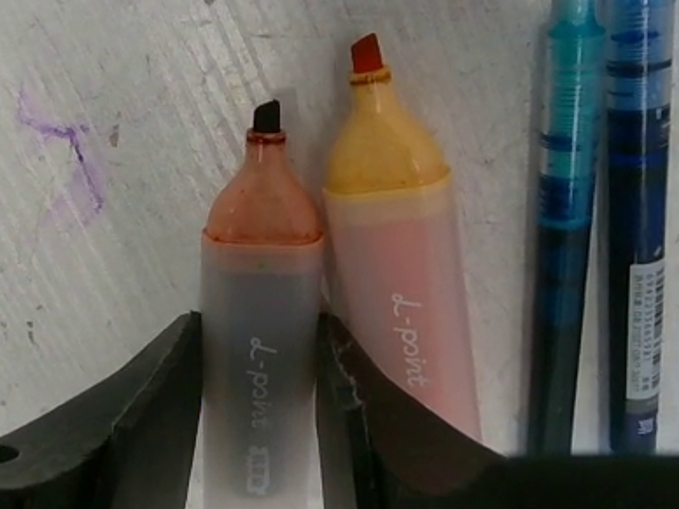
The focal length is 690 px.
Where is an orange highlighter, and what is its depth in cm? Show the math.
Location: (389, 191)
Opposite edges: (333, 248), (458, 232)
Size in pixels = √((458 - 333)² + (248 - 232)²) = 126 px
Real size ≈ 2.4 cm
Distance = focal length × real size / size in pixels = 690 × 2.4 / 126 = 13.1 cm
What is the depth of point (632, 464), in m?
0.034
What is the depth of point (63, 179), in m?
0.146
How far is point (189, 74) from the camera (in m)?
0.131
